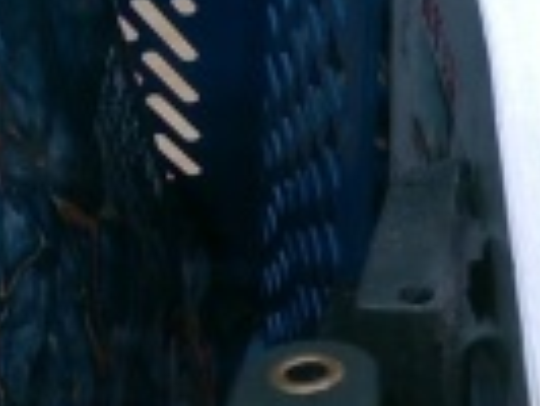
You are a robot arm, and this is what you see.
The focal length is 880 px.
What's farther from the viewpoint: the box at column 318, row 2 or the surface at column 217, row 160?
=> Out of the box at column 318, row 2 and the surface at column 217, row 160, the one further from the camera is the surface at column 217, row 160.
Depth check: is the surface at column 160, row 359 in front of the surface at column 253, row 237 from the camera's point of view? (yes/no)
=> yes
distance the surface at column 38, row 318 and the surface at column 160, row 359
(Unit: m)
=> From the surface at column 38, row 318 to the surface at column 160, row 359 it is 0.092 meters.
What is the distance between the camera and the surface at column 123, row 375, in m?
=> The z-distance from the camera to the surface at column 123, row 375 is 0.220 meters.
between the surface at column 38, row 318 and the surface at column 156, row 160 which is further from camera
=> Checking the surface at column 38, row 318 against the surface at column 156, row 160, the farther from the camera turns out to be the surface at column 156, row 160.
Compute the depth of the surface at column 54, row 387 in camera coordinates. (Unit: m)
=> By my estimate, the surface at column 54, row 387 is 0.175 meters from the camera.
